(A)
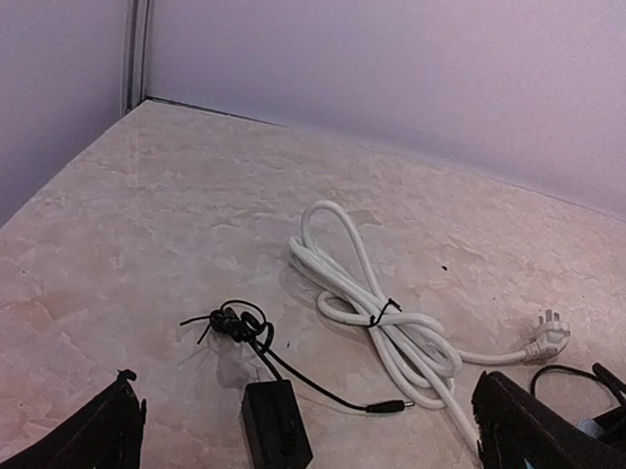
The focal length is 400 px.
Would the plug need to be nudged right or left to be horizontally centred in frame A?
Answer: left
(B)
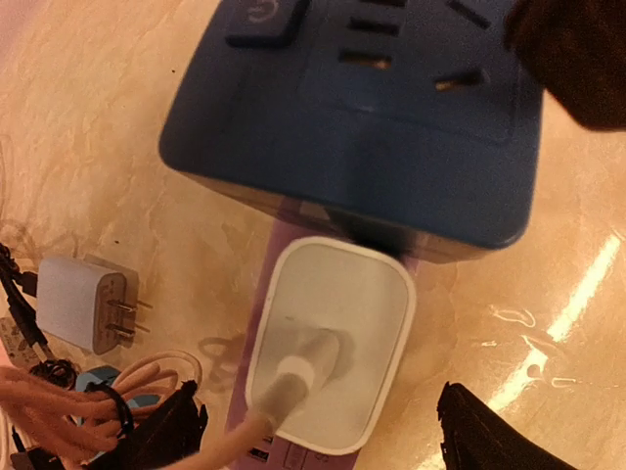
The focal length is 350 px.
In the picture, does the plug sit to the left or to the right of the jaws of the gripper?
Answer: left
